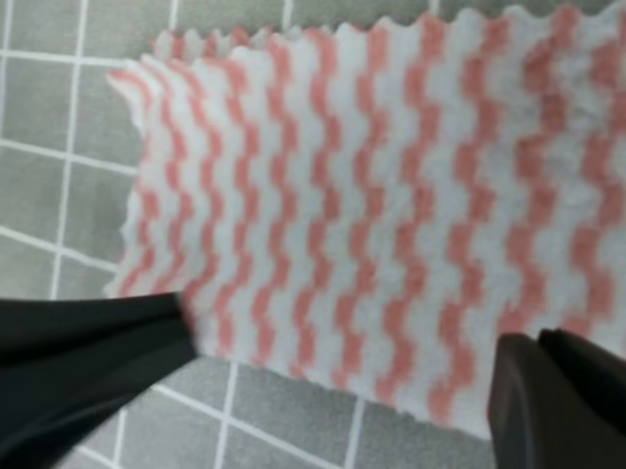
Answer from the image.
Please tell me the depth of the spot at (445, 415) as seen from the camera. Measure in centimetres. Format: JSON

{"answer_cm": 16.8}

Is the spot at (472, 266) less than 23 centimeters from the camera? Format: JSON

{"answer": true}

How do the spot at (84, 208) and the spot at (347, 143) compare, which is closer to the camera? Format: JSON

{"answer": "spot at (347, 143)"}

Hey, which is nearer the camera, the spot at (271, 272) or the spot at (616, 169)? Format: JSON

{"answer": "spot at (616, 169)"}

How far into the scene is the spot at (134, 191), counting from the camera, in centimetres? Format: JSON

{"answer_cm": 22.3}

